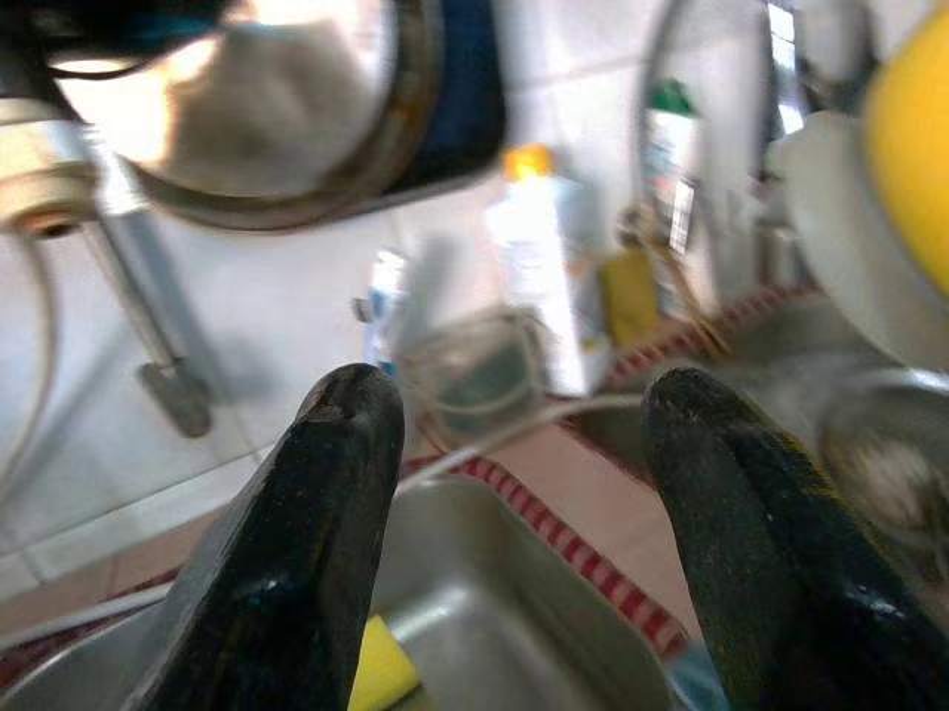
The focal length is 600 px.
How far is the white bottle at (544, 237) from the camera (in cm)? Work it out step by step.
Real size ≈ 22.5 cm
Endpoints: (523, 148), (583, 394)
Size in the image = √((583 - 523)² + (394 - 148)²) = 253 px
Distance from the camera = focal length × real size / size in the image = 600 × 22.5 / 253 = 53.4 cm
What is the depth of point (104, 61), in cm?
37.1
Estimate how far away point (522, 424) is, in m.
0.52
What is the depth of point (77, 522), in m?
0.48
